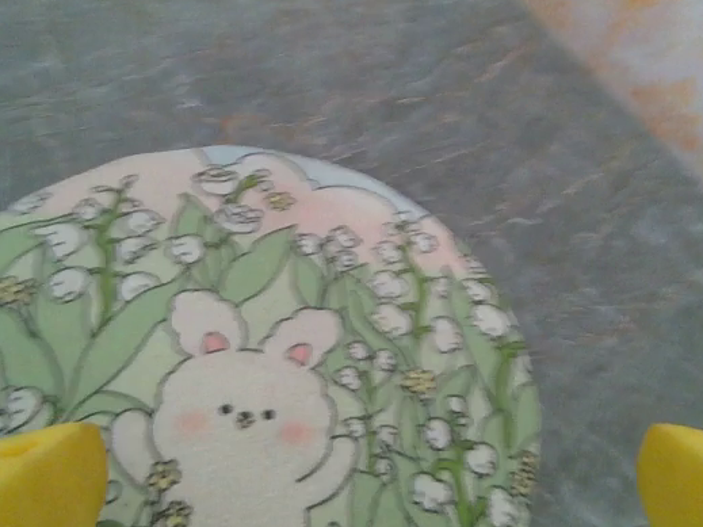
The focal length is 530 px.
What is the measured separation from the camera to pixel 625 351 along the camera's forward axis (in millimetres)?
180

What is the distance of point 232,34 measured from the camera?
0.853 feet

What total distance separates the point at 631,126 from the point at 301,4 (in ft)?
0.621

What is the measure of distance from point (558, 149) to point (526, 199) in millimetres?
44

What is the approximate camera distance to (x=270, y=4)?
11.16 inches

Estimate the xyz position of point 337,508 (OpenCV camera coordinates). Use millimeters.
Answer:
(-3, 61, 133)

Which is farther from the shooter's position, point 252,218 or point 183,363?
point 252,218

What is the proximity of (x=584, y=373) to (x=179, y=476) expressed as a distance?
0.126 m

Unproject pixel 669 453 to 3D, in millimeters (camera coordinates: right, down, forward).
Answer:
(51, 30, 82)

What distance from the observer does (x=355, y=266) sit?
0.591 ft

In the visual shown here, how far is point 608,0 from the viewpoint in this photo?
35.5 cm

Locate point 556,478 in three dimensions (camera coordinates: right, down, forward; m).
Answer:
(0.058, 0.061, 0.149)

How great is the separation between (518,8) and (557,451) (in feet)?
0.940

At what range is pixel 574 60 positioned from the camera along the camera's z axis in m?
0.302

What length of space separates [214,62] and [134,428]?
17.1 centimetres

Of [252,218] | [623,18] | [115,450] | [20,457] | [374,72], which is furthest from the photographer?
[623,18]

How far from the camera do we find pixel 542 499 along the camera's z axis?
14.5 centimetres

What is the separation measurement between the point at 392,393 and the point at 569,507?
0.058 meters

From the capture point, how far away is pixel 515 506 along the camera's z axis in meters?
0.141

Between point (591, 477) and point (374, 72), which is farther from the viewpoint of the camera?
point (374, 72)

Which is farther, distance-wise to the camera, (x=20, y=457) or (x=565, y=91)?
(x=565, y=91)

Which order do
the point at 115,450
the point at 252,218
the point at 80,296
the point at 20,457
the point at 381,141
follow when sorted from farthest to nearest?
the point at 381,141 > the point at 252,218 > the point at 80,296 > the point at 115,450 > the point at 20,457

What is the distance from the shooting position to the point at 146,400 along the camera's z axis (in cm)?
14.2
